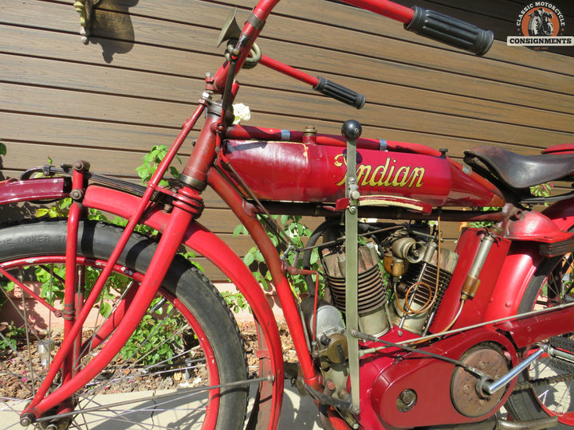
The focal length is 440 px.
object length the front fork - 24.3 in
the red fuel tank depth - 32.5 in
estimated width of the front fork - 6.3 in
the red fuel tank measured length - 20.7 in
